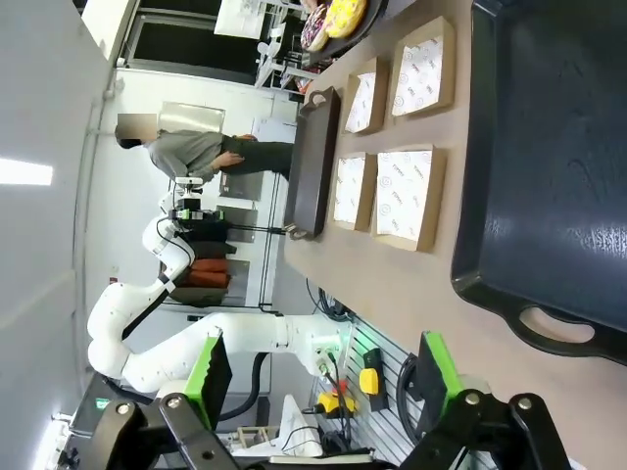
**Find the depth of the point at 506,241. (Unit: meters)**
0.339 meters

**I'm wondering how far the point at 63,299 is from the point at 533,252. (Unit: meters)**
3.947 meters

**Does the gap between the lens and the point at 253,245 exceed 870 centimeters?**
no

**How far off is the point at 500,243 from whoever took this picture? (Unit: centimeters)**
34.8 centimeters

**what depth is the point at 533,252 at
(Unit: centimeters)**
30.5 centimeters

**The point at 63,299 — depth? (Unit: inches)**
118.5 inches

